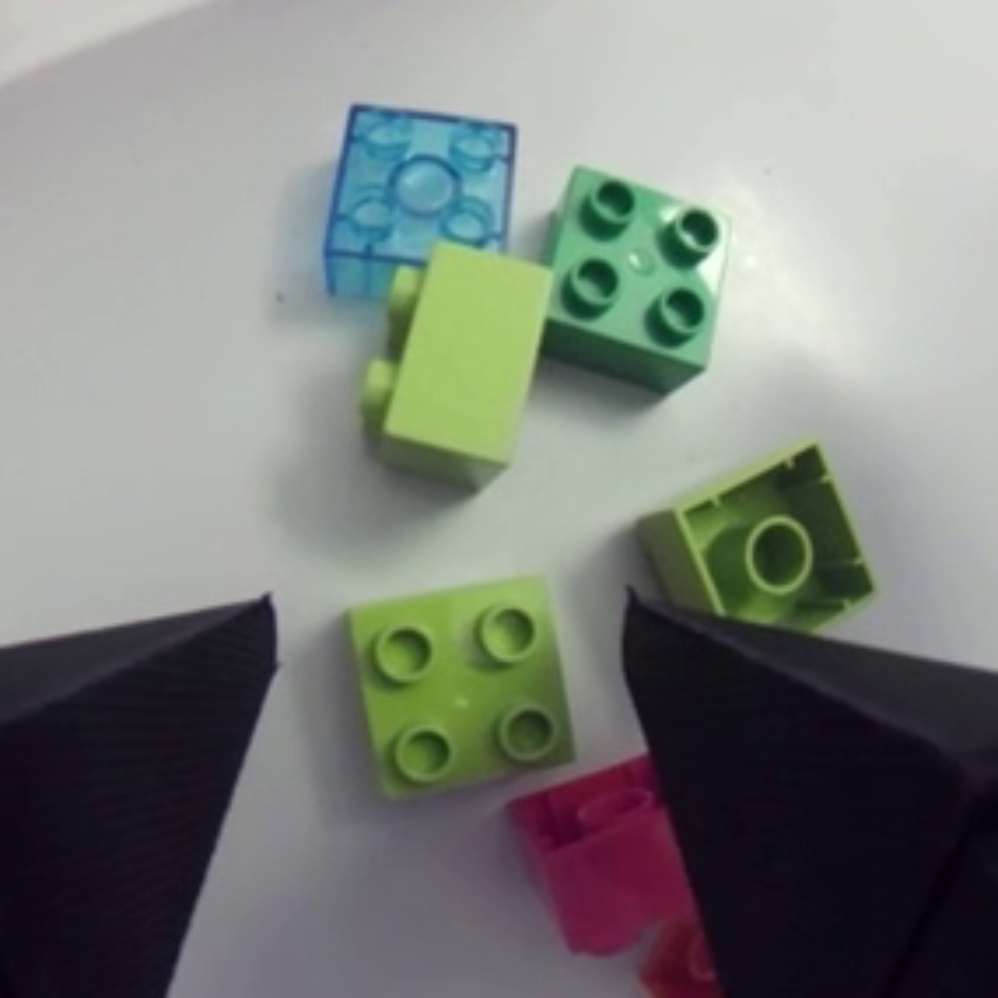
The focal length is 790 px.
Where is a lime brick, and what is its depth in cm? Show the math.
Position in the image: (463, 691)
Opposite edges: (363, 704), (563, 666)
Apparent span = √((563 − 363)² + (704 − 666)²) = 204 px
Real span ≈ 3.2 cm
Distance from the camera = focal length × real span / apparent span = 790 × 3.2 / 204 = 12.4 cm
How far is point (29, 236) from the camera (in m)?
0.146
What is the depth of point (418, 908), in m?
0.126
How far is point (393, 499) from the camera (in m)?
0.142
